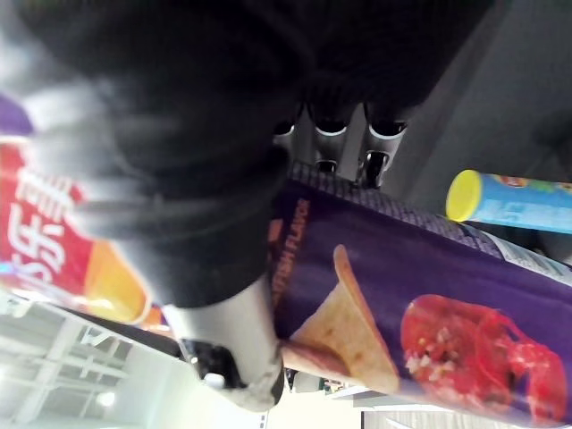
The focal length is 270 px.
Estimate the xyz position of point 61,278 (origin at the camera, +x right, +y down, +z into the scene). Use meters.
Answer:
(-0.070, 0.017, 0.086)

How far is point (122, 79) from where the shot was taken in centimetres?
4.0

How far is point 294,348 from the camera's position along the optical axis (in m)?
0.094

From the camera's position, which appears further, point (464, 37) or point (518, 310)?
point (518, 310)

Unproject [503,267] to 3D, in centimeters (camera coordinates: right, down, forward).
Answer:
(8.7, 1.6, 10.4)

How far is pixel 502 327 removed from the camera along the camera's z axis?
0.100 m

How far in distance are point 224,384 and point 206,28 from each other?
84 mm

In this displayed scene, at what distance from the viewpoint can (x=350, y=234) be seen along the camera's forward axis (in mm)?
98

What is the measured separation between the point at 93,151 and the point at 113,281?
0.054 metres

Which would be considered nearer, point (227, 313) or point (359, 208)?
point (227, 313)

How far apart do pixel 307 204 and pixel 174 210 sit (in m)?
0.054

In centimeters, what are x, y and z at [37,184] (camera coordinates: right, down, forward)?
(-7.1, -1.2, 7.9)

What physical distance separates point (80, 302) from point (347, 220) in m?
0.095

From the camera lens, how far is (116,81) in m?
0.040

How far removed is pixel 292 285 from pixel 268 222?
0.034 metres

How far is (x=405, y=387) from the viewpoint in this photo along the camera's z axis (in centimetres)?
9.7

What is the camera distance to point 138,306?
0.087 meters

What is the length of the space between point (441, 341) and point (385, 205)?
5.3 centimetres

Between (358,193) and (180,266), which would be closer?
(180,266)

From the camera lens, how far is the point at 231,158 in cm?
5.1

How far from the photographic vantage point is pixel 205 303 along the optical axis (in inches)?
2.60
